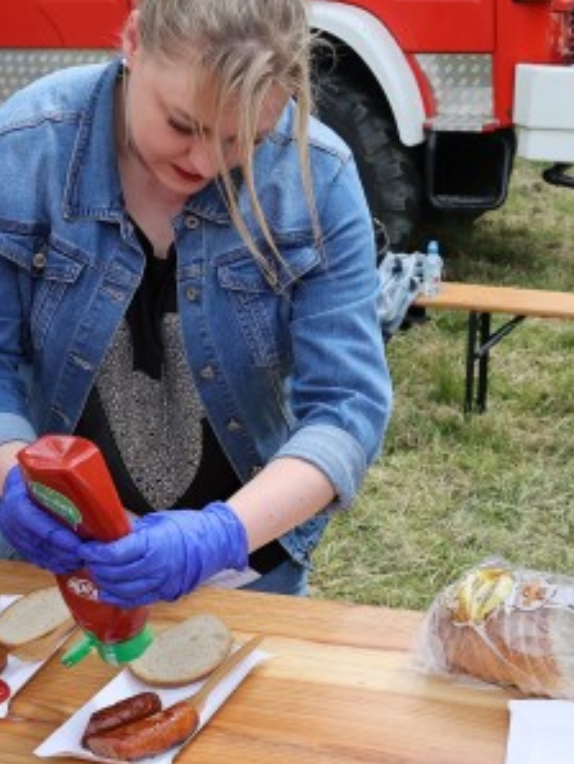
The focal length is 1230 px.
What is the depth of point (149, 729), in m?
1.31
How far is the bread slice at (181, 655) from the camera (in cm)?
145.8
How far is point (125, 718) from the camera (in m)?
1.34
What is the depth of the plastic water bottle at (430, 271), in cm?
459.0
